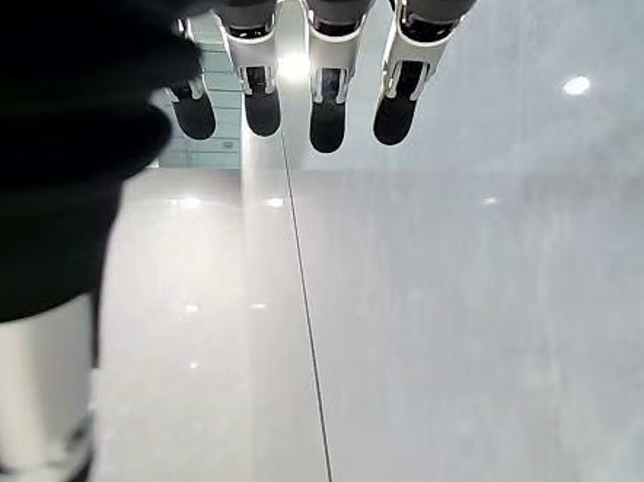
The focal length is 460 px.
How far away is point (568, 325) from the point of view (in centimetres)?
20.9

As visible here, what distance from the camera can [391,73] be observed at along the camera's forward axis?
0.489 ft

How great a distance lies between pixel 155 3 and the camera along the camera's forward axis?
0.166ft

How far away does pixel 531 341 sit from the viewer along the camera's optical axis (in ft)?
0.76

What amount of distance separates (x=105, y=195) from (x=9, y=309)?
0.057 ft

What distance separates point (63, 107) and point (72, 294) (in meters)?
0.03

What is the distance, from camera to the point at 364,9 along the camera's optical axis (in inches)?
3.94

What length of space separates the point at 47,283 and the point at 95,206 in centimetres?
1.1

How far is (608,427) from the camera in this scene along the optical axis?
192mm

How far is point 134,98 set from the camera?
0.05m

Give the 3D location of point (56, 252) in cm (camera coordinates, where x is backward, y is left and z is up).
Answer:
(-5.5, 3.3, -0.1)

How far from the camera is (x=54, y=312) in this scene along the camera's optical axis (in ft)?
0.19

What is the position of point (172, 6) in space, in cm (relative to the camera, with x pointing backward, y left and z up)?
(-5.3, 1.8, 2.8)

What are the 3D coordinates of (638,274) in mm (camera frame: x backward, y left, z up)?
(-180, -118, -12)

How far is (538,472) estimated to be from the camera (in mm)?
225

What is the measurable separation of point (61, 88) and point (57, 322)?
3.0cm
